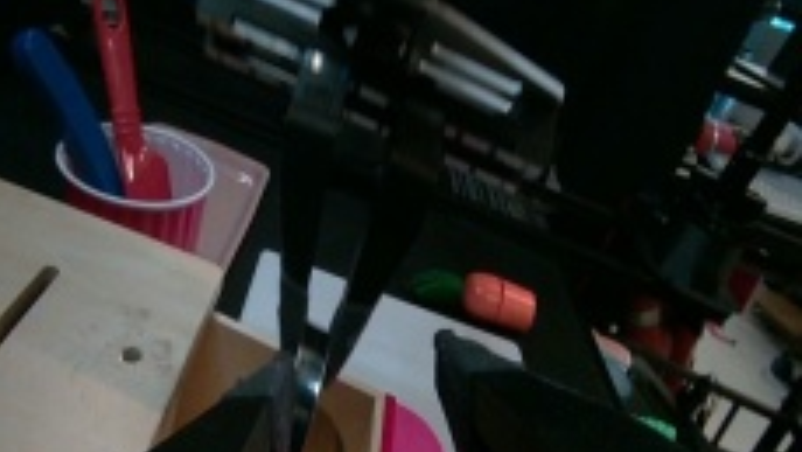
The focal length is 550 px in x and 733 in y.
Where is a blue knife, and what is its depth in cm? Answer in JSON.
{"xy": [89, 152], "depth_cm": 32.1}
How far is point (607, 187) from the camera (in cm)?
85.7
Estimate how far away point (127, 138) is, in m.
0.34
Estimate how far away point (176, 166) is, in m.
0.38
